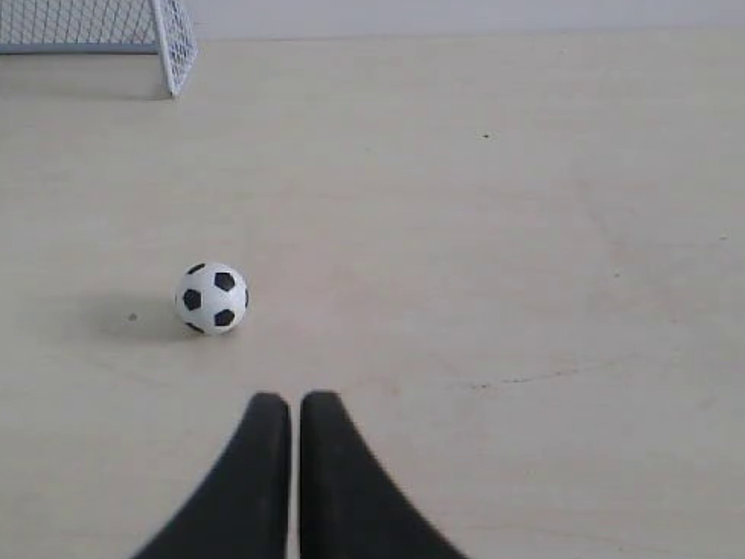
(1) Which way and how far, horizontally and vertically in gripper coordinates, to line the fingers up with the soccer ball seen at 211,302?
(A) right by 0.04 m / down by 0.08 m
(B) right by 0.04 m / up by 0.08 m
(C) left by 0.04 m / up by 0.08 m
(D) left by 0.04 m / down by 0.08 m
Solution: (D)
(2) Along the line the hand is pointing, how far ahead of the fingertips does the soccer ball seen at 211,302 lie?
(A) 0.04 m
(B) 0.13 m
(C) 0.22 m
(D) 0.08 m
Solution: (C)
